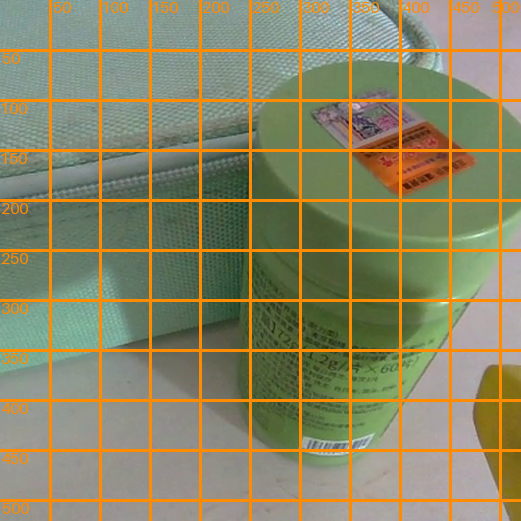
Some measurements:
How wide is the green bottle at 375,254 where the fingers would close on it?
45 millimeters
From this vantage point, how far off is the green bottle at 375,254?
81 millimeters
